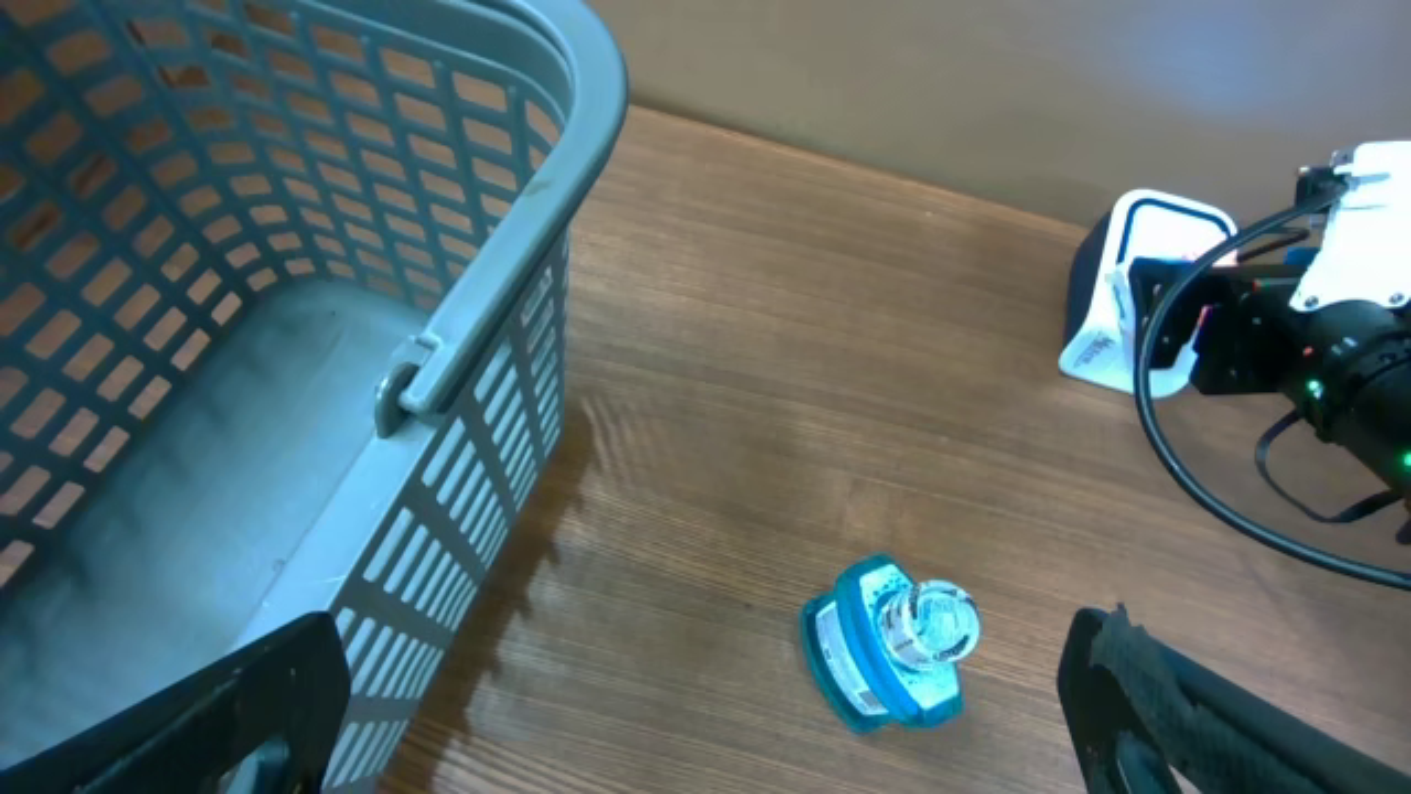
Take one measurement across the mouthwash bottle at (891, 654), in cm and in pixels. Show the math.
Real size: about 7.2 cm
Edges: (891, 559), (891, 722)
Size in pixels = 722 - 559 = 163 px
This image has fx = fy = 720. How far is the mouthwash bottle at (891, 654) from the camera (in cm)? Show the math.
Distance = focal length * real size / size in pixels = 720 * 7.2 / 163 = 31.8 cm
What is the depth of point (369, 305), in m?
0.493
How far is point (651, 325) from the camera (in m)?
0.533
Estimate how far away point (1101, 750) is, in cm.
8.6
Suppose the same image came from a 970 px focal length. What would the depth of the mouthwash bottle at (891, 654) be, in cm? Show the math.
Distance = focal length * real size / size in pixels = 970 * 7.2 / 163 = 42.8 cm
